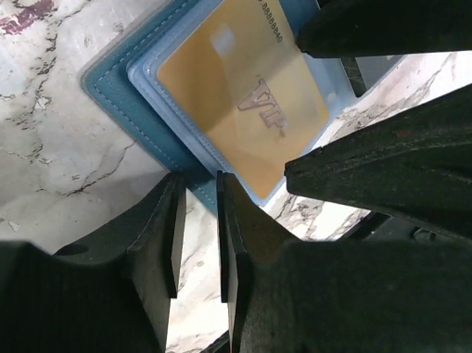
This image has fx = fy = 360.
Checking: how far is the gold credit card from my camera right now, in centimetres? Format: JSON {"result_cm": 13.5}
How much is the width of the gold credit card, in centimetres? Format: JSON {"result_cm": 5.1}
